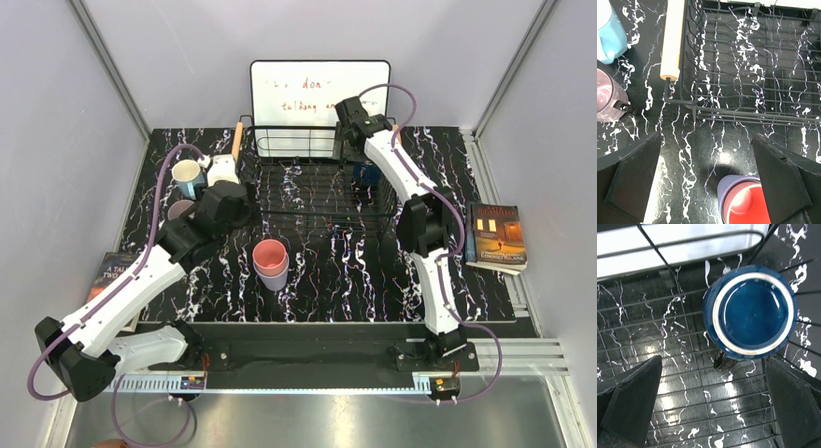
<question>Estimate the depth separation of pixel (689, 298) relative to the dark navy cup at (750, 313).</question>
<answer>10.1 centimetres</answer>
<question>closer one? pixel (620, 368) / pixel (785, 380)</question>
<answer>pixel (785, 380)</answer>
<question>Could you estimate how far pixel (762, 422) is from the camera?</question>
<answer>29.5 centimetres</answer>
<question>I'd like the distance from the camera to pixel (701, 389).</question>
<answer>28.3 centimetres</answer>
